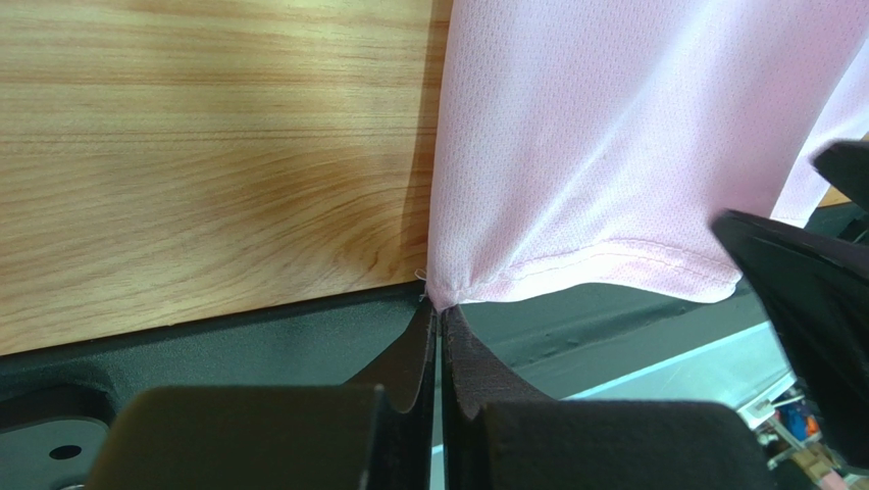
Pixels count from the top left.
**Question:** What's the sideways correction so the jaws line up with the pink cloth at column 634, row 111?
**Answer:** Right by 5.9 cm.

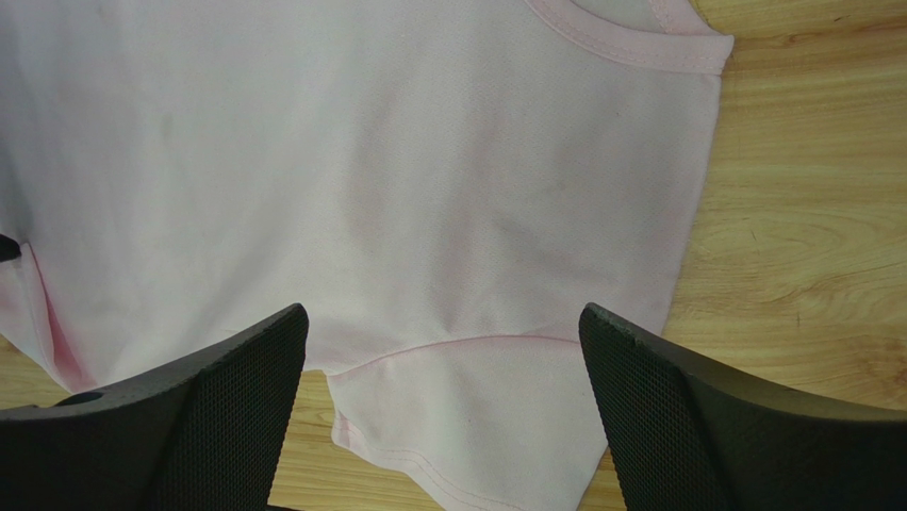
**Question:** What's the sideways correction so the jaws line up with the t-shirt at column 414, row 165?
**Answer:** Left by 1.7 cm.

